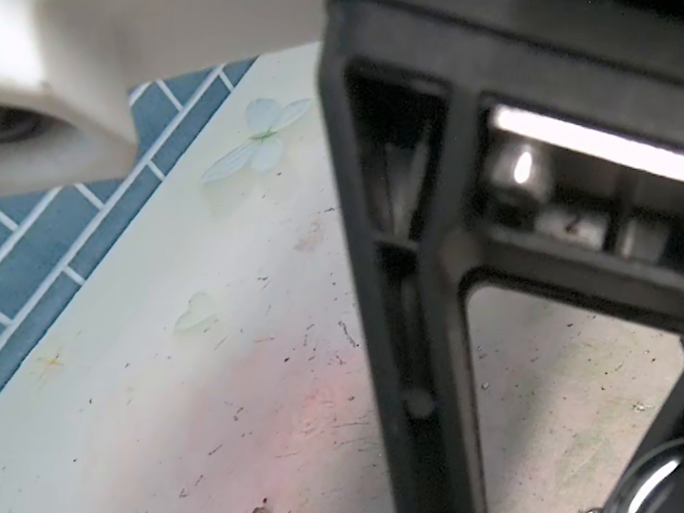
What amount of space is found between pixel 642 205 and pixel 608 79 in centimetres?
1.2

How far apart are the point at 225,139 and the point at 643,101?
25.02 inches

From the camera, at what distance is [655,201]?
56 millimetres

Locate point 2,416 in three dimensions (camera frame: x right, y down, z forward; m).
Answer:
(-0.256, 0.123, 0.562)

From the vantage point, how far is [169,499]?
0.414 meters

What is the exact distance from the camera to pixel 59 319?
60.8cm

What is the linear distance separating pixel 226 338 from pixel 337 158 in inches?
17.18

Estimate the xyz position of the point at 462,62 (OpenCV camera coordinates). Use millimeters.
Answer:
(11, -15, 55)

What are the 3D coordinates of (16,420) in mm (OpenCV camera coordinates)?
(-241, 124, 548)

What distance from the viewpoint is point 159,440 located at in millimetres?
453

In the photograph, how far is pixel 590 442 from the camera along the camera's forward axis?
0.285 meters

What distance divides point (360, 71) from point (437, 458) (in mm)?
35

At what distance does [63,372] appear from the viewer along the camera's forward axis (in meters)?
0.556

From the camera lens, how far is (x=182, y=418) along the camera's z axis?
1.492ft

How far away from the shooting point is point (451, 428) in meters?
0.060

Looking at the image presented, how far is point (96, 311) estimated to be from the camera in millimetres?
589
